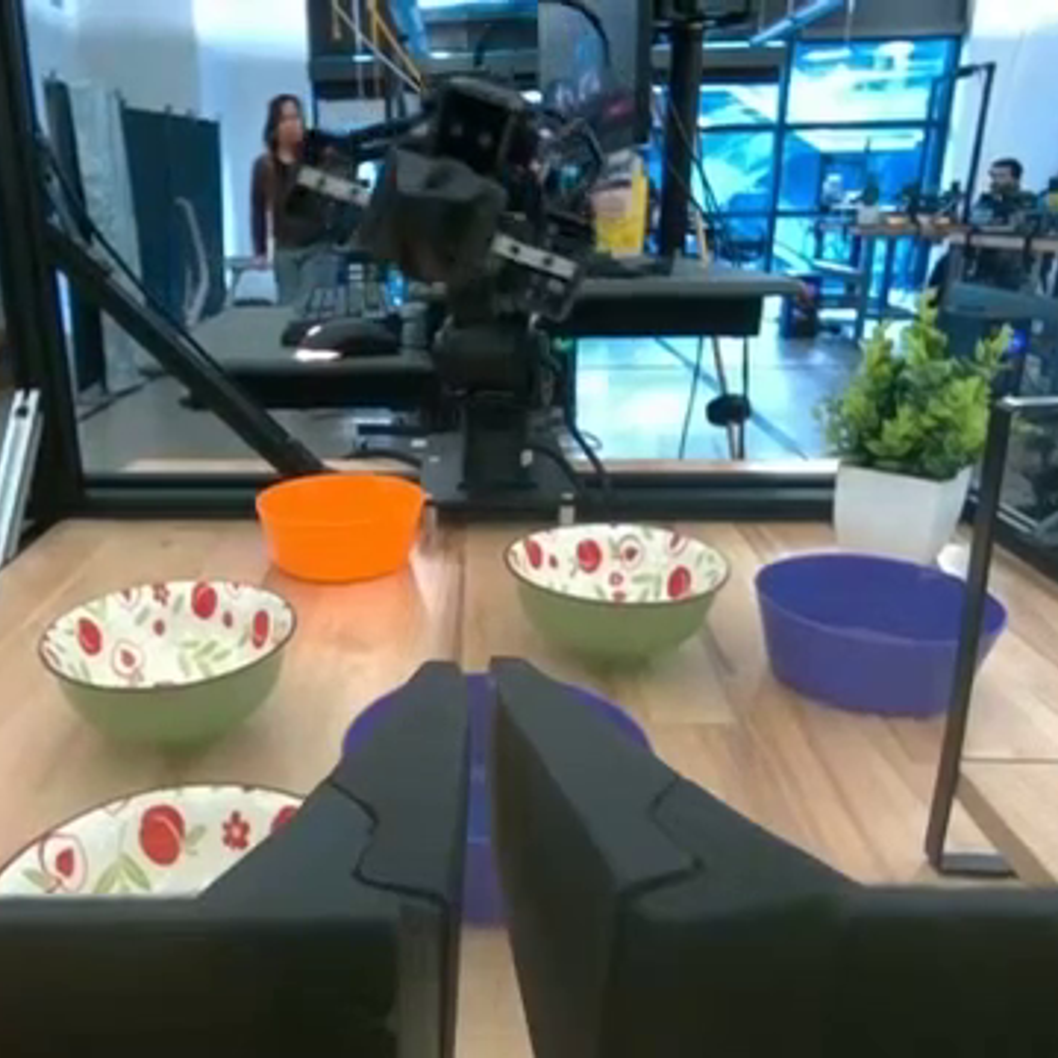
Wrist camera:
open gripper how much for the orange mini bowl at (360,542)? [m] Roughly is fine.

0.10 m

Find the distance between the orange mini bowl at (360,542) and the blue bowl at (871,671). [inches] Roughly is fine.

12 in

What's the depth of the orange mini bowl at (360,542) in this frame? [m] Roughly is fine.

0.62 m

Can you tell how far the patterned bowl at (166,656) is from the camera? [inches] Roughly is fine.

19 in

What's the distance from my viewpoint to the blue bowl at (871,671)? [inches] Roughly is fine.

18 in

